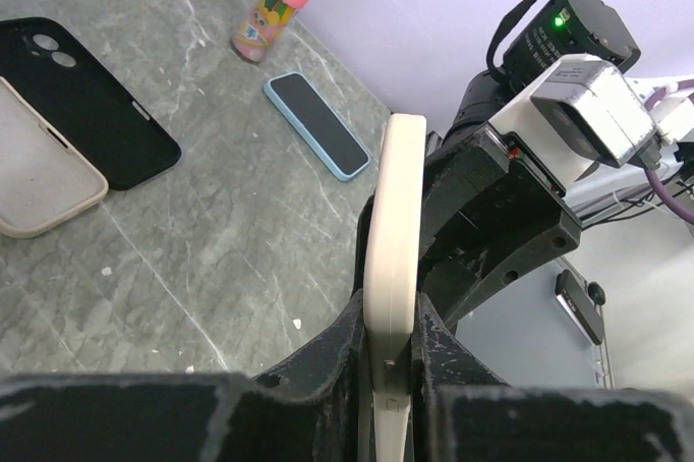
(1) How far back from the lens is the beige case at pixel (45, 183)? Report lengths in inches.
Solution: Close to 12.3 in.
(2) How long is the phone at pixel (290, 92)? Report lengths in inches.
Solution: Looks like 5.9 in.
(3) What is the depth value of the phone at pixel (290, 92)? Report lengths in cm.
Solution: Around 54.3 cm.
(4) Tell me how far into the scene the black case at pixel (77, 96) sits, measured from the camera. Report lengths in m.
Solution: Its depth is about 0.356 m.
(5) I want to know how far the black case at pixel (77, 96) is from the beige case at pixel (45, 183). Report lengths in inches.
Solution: About 3.6 in, straight-line.
